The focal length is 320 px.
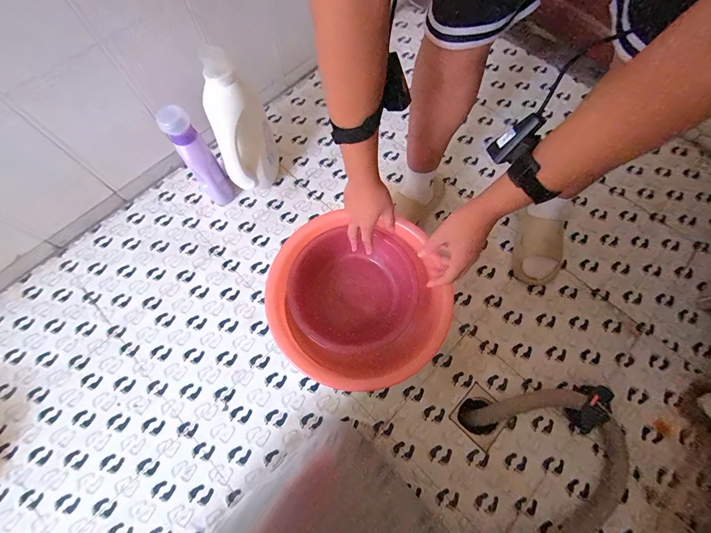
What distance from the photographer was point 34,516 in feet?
2.04

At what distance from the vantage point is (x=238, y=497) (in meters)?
0.64

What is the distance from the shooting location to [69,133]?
0.64 metres

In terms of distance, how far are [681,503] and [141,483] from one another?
1.07 m

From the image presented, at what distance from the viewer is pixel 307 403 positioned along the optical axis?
705mm

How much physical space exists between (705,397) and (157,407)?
1.18 meters

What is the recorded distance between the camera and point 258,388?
714 millimetres

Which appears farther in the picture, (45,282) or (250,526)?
(45,282)

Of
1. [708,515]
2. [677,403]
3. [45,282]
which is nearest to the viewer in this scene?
[708,515]

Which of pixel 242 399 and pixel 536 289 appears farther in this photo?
pixel 536 289

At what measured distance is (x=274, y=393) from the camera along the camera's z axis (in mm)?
709

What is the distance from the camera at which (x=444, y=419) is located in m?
0.69

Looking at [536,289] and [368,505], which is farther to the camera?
[536,289]

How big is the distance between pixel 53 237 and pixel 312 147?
69.1cm

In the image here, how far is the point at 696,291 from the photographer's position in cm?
77.4

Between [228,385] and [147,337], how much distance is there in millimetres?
228

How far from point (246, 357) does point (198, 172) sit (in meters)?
0.45

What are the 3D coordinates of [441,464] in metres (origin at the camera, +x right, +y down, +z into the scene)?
(0.176, 0.408, 0.662)

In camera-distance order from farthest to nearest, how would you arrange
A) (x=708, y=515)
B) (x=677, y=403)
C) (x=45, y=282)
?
(x=45, y=282) > (x=677, y=403) > (x=708, y=515)

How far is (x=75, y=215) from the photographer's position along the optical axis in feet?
2.64

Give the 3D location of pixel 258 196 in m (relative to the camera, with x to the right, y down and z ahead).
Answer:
(-0.267, -0.192, 0.886)

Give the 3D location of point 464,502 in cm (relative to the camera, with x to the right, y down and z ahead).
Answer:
(21.6, 46.9, 63.8)

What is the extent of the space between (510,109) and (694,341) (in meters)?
0.76
